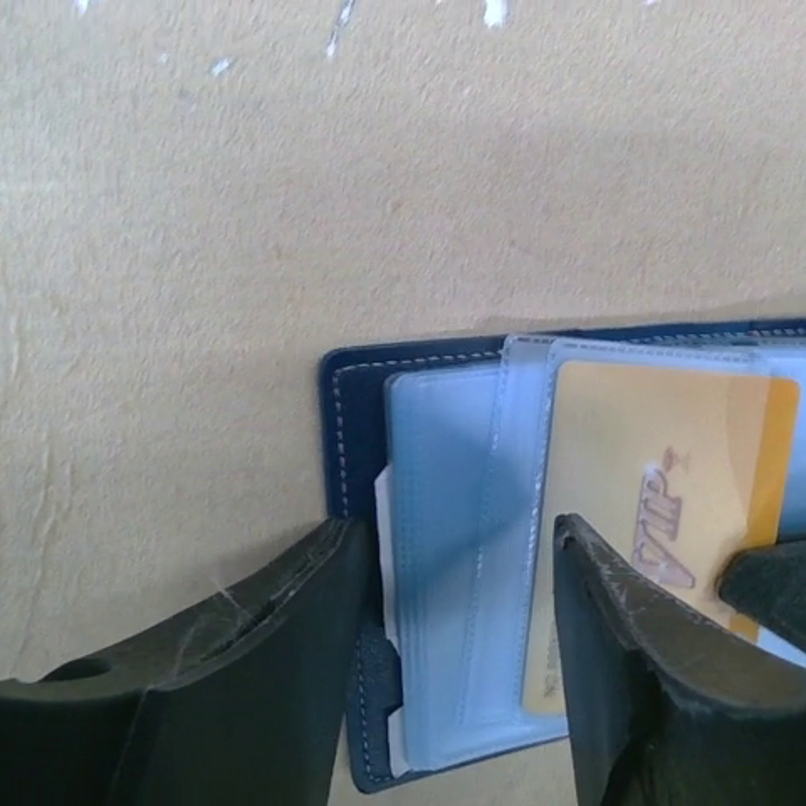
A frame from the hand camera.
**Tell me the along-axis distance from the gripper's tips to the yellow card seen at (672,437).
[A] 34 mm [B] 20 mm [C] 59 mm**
[B]

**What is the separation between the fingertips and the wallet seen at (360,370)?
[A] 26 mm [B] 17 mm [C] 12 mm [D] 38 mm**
[D]

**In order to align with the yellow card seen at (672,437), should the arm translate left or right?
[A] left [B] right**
[B]

